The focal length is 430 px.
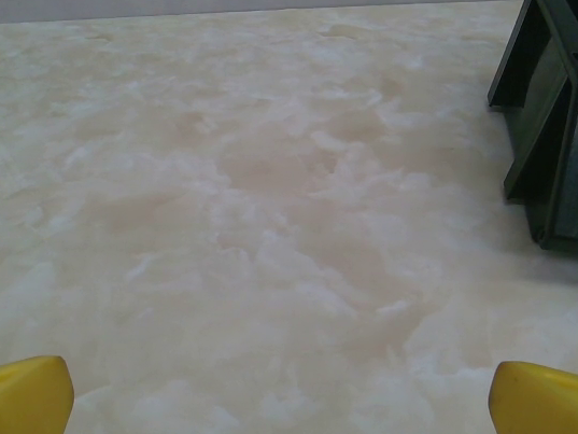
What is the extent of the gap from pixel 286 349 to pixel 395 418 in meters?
0.05

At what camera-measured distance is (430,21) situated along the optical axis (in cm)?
39.4

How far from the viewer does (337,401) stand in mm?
157

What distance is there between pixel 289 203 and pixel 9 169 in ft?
0.57

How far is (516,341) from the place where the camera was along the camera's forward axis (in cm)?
17.3

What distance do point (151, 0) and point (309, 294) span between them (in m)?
0.35

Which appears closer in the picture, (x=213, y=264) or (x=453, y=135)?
(x=213, y=264)

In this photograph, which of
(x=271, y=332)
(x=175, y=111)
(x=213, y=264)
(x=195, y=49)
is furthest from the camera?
(x=195, y=49)

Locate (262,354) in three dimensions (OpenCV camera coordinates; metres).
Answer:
(-0.011, 0.056, 0.169)

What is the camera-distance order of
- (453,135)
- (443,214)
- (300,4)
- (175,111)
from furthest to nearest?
(300,4) → (175,111) → (453,135) → (443,214)

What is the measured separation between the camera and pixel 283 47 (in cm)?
35.9

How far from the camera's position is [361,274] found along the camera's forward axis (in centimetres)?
19.7

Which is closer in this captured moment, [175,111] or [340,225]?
[340,225]

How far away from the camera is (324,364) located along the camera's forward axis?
16.7 cm

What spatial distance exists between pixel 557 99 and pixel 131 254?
20.5 cm

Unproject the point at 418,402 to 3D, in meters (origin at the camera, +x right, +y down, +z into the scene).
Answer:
(0.048, 0.069, 0.156)

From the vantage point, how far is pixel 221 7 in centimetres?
41.0

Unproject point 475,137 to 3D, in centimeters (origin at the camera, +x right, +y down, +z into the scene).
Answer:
(11.7, -5.0, 26.9)

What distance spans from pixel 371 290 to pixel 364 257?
19 mm

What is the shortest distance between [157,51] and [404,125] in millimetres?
218

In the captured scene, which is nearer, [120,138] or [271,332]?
[271,332]

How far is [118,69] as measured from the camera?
0.34 metres

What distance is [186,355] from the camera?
0.555ft
